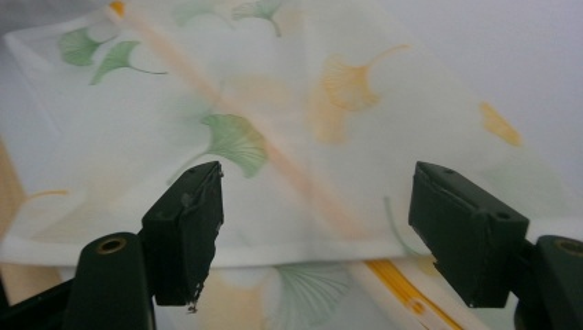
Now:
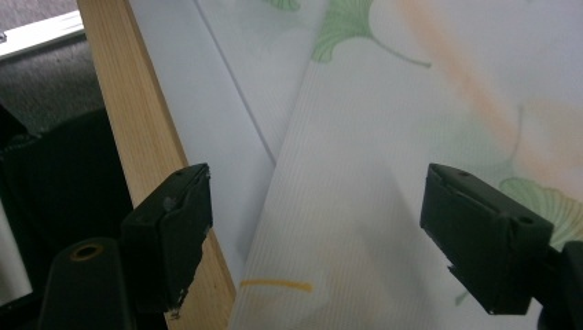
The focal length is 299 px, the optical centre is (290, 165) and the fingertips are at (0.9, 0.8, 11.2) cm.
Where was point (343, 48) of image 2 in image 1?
[109, 76]
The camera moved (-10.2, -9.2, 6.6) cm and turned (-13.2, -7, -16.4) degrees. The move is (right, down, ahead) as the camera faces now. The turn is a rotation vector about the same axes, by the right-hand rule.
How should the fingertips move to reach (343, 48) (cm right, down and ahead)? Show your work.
In image 1: (109, 76)
Lens distortion: small
Without the rotation = (109, 76) rotated by (13.2, 7, 16.4) degrees = (181, -44)
Disparity in x = 181 − 343 = -162 px
Pixels from centre = 181 − 290 = -109 px
Depth = (focal length × move right − pixels from centre × move ahead) / disparity = (299 × (-10.2) − (-109) × 6.6) / (-162) = (-3049.8 − (-719.4)) / (-162) = -2330.4 / (-162) = 14.4 cm
Right of the camera = (x − centre x) × depth / focal length = (343 − 290) × 14.4 / 299 = 2.6 cm
Down from the camera = (y − centre y) × depth / focal length = (48 − 165) × 14.4 / 299 = -5.6 cm
From the fingertips = (right, down, depth) − fingertips = (2.6, -5.6, 14.4) − (0.9, 0.8, 11.2) = (1.7, -6.4, 3.2) cm
If I closed now, would that point be between the fingertips? no
